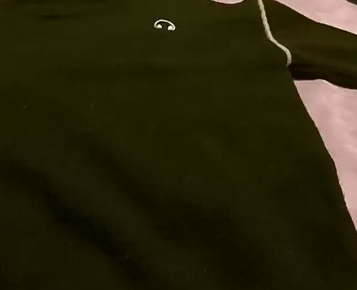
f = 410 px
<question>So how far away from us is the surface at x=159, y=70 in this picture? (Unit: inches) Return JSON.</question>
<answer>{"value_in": 17.8}</answer>
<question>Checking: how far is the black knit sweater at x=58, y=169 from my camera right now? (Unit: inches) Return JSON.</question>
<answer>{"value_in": 12.9}</answer>
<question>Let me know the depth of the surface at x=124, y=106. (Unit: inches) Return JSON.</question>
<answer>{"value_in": 15.6}</answer>
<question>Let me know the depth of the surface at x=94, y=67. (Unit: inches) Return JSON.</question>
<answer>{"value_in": 17.7}</answer>
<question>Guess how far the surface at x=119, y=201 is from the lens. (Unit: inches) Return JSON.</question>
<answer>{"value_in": 12.3}</answer>
